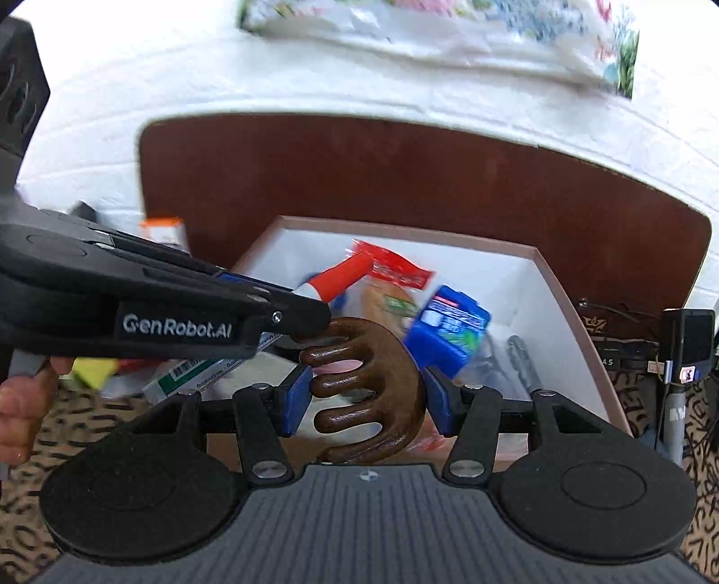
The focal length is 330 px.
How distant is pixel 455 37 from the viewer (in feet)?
0.851

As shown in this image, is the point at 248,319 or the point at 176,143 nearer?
the point at 248,319

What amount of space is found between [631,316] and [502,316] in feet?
0.773

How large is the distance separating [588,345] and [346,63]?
368 mm

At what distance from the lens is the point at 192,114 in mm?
333

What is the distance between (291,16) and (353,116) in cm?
13.2

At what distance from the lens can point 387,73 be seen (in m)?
0.313

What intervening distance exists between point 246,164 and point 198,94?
0.122 meters

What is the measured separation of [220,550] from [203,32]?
18.43 inches

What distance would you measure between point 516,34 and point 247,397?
1.270 ft

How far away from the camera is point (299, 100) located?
0.333 m

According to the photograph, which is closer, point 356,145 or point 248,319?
point 248,319

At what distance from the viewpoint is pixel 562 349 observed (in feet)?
0.893

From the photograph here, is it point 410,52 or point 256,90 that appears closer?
point 410,52

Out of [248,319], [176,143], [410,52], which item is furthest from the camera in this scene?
[176,143]

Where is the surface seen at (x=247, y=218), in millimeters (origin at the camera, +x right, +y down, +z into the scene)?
(-151, -90, 391)

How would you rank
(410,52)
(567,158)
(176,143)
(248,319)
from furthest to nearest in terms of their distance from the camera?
(176,143)
(567,158)
(410,52)
(248,319)

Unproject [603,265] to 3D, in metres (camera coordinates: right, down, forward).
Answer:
(0.318, -0.035, 0.375)

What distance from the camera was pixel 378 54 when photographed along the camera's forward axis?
301 millimetres

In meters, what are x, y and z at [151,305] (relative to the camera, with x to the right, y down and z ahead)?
(-0.049, 0.003, 0.064)

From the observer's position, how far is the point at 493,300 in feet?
1.318

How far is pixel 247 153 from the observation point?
1.146ft

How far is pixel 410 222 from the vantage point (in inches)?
14.82
